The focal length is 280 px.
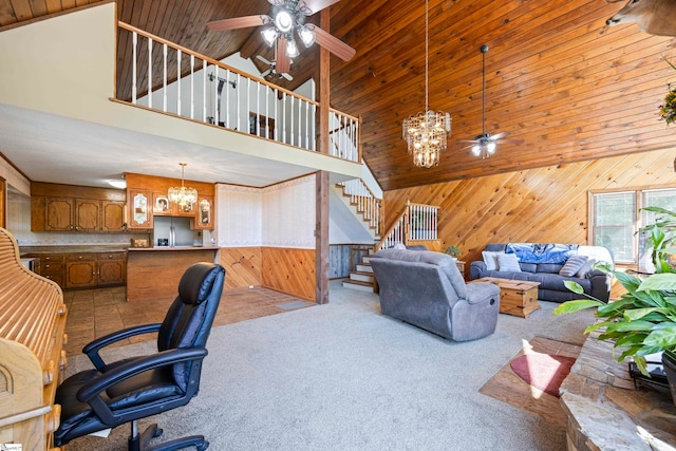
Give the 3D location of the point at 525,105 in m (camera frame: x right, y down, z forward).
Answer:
(3.46, -2.22, 5.18)

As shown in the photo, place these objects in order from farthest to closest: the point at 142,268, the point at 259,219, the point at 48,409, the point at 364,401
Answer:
1. the point at 259,219
2. the point at 142,268
3. the point at 364,401
4. the point at 48,409

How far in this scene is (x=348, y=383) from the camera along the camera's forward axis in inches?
89.4

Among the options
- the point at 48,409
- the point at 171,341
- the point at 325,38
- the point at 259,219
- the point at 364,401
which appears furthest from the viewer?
the point at 259,219

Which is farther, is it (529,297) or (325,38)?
(529,297)

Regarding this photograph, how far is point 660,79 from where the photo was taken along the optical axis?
4094mm

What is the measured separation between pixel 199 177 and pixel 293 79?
12.7 ft

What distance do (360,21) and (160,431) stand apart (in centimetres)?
646

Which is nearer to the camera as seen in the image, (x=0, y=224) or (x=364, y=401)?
(x=364, y=401)

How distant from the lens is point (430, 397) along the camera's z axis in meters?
2.09

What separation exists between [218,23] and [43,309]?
2.74m

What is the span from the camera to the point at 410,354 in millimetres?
2828

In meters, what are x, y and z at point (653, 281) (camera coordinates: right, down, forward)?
(1.03, 0.18, 0.92)

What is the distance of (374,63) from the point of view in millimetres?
5805

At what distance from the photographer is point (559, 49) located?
4.32 m

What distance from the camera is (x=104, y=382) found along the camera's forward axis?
3.73ft

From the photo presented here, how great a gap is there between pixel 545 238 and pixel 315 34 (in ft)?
20.0

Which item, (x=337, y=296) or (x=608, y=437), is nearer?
(x=608, y=437)

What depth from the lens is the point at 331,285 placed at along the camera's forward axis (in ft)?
21.7

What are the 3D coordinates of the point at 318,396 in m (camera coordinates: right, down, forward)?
(-0.15, 1.28, 2.10)

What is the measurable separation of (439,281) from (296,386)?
1740 millimetres

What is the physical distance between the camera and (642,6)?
4.37 feet

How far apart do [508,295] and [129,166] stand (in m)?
6.35
